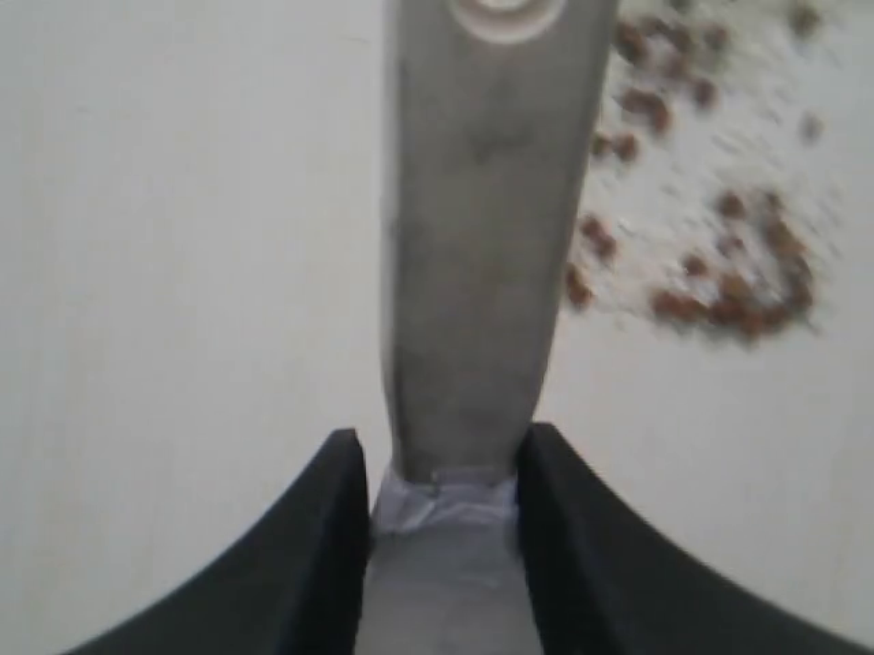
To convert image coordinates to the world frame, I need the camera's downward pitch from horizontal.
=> About 65 deg.
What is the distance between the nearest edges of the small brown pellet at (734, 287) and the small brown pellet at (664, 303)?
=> About 0.013m.
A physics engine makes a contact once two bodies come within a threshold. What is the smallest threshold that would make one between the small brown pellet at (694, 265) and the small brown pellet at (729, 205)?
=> About 0.016m.
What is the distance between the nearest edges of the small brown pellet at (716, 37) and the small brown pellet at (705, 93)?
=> About 0.009m.
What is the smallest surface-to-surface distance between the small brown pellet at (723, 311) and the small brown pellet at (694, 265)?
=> About 0.009m.
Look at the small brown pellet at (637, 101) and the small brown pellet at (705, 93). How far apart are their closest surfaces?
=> About 0.010m.
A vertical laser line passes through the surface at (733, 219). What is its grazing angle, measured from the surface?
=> About 90 deg.
